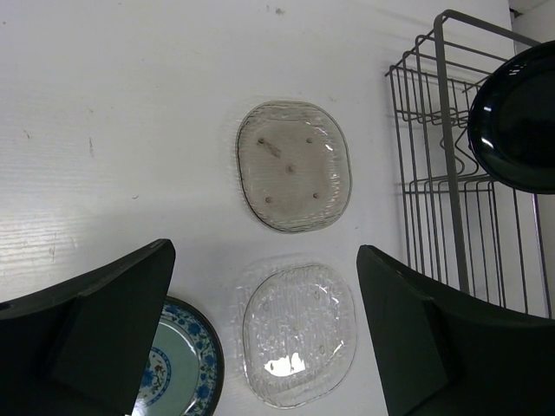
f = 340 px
1. L/R offset to the blue-green patterned plate near [182, 381] from the tips, in inches?
The left/right gap between the gripper fingers and the blue-green patterned plate near [182, 381] measures 3.2 in to the left.
2. Left or right: which way must the jaws travel to line up with the black plate near [512, 121]?
The lateral correction needed for the black plate near [512, 121] is to the right.
3. Along the tool's pointing axis, how far past the tip is the black plate near [512, 121], in inches?
Along the tool axis, the black plate near [512, 121] sits beyond the tool tip by 9.3 in.
